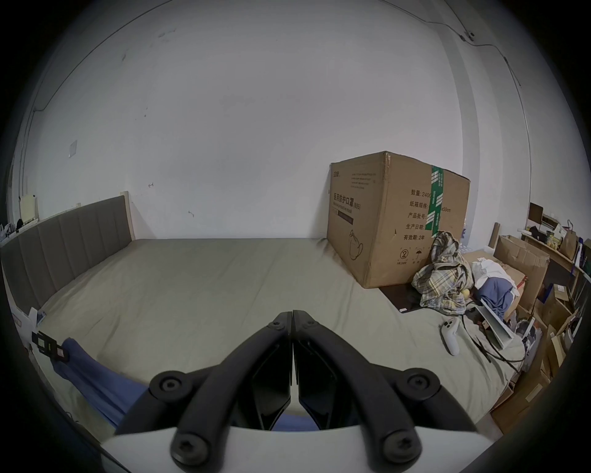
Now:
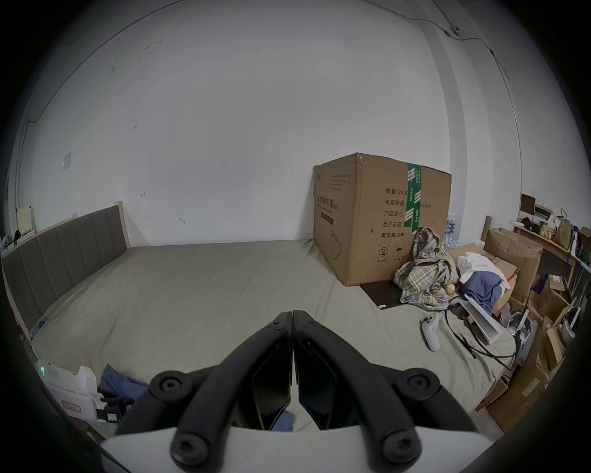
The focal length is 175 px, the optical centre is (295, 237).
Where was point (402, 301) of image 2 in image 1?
[421, 305]
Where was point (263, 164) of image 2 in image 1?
[278, 159]
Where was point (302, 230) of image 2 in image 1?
[315, 228]
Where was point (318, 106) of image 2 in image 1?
[336, 102]
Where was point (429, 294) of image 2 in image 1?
[448, 298]
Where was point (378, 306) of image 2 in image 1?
[399, 309]
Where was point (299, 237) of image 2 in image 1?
[312, 236]
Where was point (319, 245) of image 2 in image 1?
[334, 245]
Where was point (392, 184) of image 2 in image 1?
[417, 185]
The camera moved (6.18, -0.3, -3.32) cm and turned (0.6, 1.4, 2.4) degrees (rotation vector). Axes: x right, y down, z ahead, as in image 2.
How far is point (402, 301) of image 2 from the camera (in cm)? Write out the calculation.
Match in image 1: (421, 305)
Lens distortion: too large to triangulate
Depth ≈ 52.6 cm
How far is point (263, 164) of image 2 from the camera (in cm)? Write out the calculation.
Match in image 1: (278, 159)
Lens distortion: small
Without the rotation = (278, 159) rotated by (-0.6, -1.4, -2.4) degrees = (271, 162)
Parallax in x = 271 - 263 = 8 px, too small to triangulate
Depth ≈ 104.5 cm
